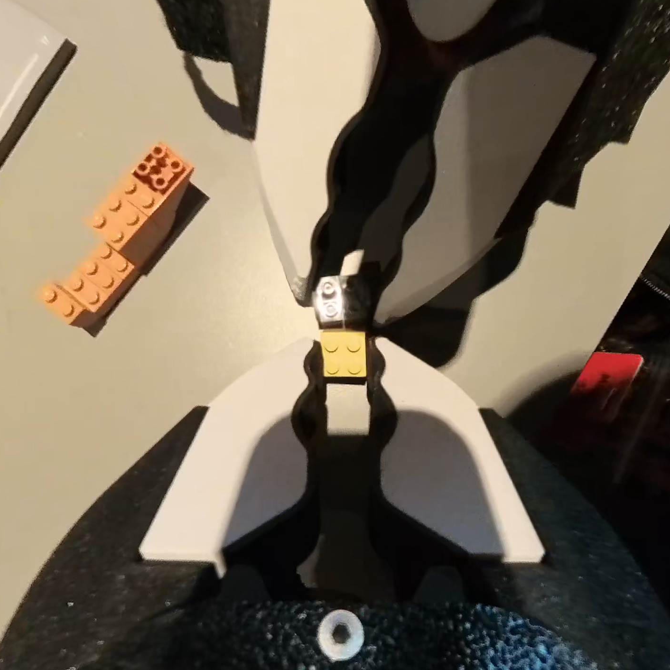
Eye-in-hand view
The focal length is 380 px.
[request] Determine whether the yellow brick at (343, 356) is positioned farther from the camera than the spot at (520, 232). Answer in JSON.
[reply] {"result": false}
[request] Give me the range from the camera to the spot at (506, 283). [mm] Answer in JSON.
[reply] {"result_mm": 153}
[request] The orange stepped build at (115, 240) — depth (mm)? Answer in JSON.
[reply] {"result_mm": 139}
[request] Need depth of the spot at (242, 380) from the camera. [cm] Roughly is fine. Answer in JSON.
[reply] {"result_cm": 10}
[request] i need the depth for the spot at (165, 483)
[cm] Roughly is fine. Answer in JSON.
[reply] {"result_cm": 7}
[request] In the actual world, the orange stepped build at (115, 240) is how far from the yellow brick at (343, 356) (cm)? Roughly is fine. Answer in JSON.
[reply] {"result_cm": 9}
